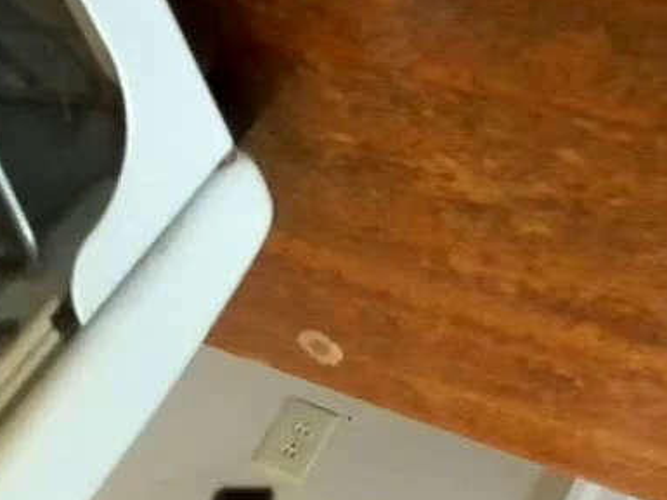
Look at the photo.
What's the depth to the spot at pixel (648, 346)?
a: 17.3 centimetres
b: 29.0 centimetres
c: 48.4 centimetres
b
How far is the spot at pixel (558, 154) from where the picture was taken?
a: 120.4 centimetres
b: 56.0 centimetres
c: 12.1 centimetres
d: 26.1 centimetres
d
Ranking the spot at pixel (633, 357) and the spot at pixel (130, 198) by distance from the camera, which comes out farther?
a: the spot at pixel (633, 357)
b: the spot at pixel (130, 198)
a
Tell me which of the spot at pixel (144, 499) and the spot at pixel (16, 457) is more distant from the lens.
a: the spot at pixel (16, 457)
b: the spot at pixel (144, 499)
b
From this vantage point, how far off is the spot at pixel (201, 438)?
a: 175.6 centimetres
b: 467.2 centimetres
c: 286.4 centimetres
a
